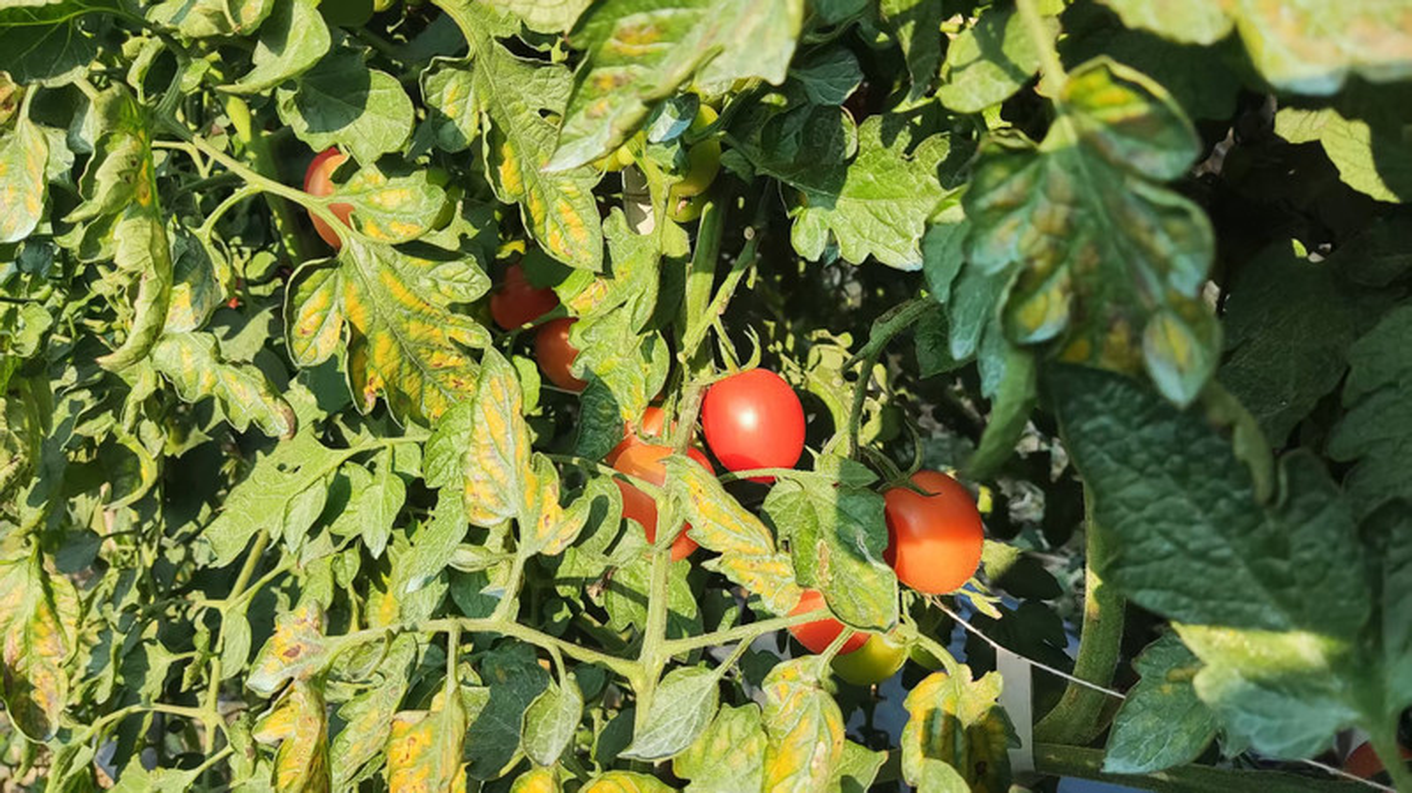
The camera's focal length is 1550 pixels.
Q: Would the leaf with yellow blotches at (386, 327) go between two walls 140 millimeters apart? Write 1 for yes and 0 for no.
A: 1
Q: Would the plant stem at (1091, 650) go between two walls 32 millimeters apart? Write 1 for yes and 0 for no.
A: 1
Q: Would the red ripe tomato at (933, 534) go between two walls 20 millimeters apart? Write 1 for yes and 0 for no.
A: 0
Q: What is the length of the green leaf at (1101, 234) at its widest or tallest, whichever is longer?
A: 95 millimeters.
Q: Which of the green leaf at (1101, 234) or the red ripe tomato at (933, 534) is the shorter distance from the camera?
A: The green leaf.
